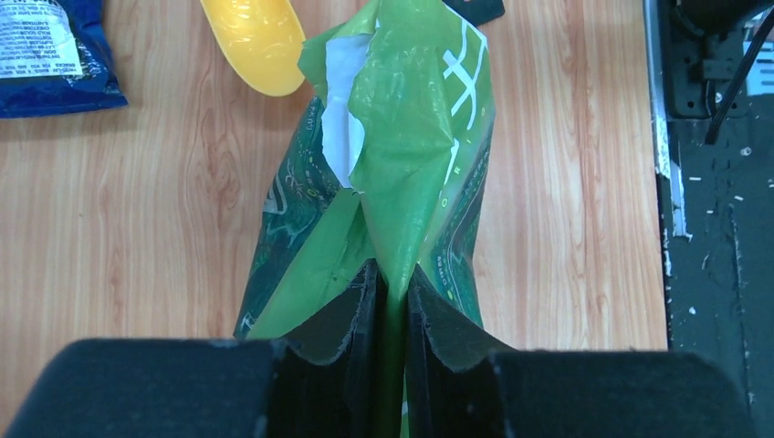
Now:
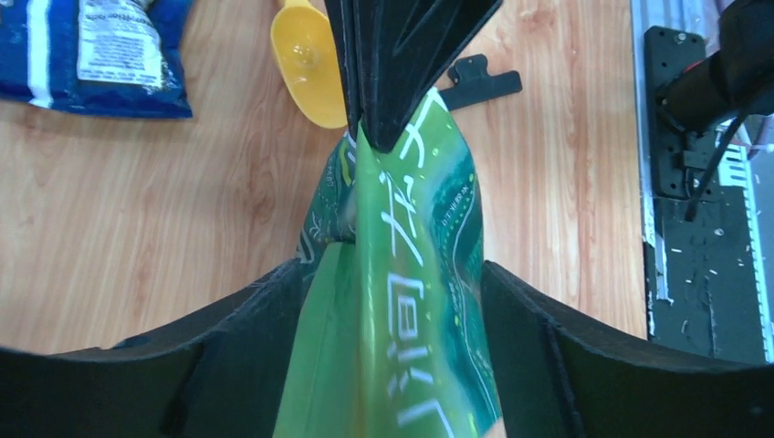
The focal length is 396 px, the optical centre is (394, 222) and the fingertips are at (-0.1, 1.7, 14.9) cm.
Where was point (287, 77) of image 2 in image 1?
[223, 40]
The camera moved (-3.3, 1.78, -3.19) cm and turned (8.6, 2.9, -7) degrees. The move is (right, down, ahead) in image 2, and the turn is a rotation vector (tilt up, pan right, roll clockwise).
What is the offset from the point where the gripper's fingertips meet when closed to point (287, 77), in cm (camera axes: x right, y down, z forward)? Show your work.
Match in image 1: (223, 40)
Lens distortion: small
With the camera's turn undone = (223, 40) rotated by (-8.6, -2.9, 7) degrees = (229, 85)
Shift in x = 229 - 287 = -58 px
Pixels from centre = 229 - 394 = -165 px
Depth = (focal length * move right - pixels from centre * move ahead) / shift = (396 * (-3.3) - (-165) * (-3.19)) / (-58) = (-1306.8 - 526.35) / (-58) = -1833.15 / (-58) = 31.6 cm
Right of the camera = (x - centre x) * depth / focal length = (287 - 394) * 31.6 / 396 = -8.5 cm
Down from the camera = (y - centre y) * depth / focal length = (77 - 222) * 31.6 / 396 = -11.6 cm
Offset = (right, down, depth) - fingertips = (-8.5, -11.6, 31.6) - (-0.1, 1.7, 14.9) = (-8.4, -13.3, 16.7) cm
Would the fingertips close on that exact spot? no
